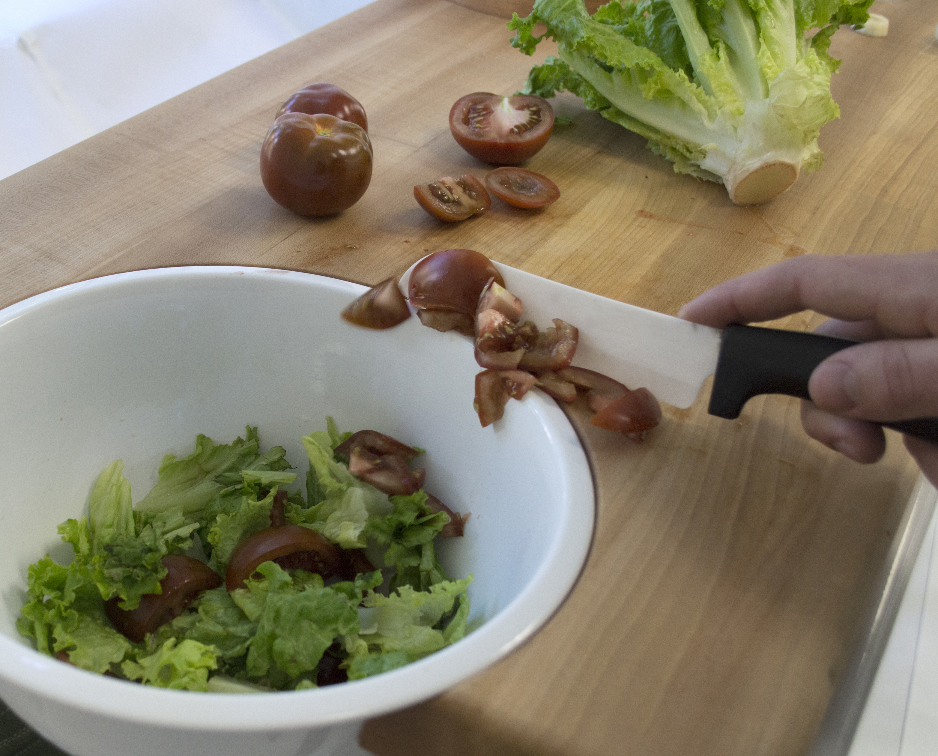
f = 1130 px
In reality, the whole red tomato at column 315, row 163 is 6 centimeters wide.
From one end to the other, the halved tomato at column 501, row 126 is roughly 6 centimeters.
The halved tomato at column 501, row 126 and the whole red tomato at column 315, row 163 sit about 14 centimeters from each other.
